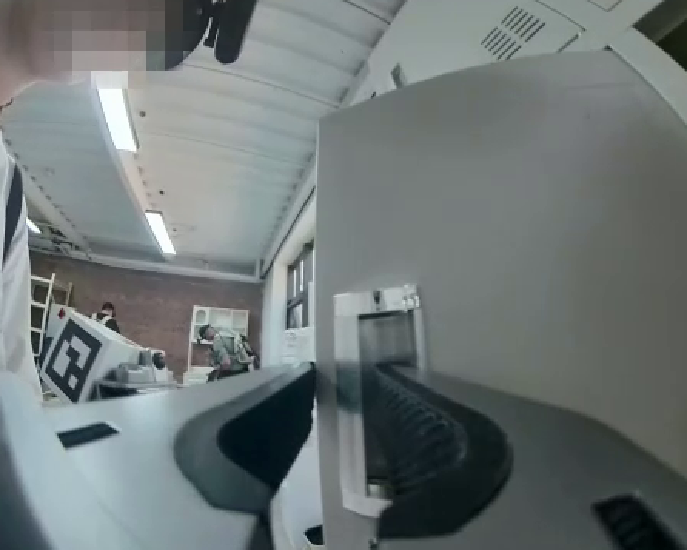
> Find the depth of the spot at (151, 344). No need to be exact. Reply in plain English.
The spot at (151, 344) has a depth from the camera of 11 ft.
> Find the depth of the spot at (193, 264). No need to be exact. Reply in plain English.
The spot at (193, 264) has a depth from the camera of 13 ft.
> Find the depth of the spot at (253, 228). No need to be exact. Reply in plain English.
The spot at (253, 228) has a depth from the camera of 11 ft.
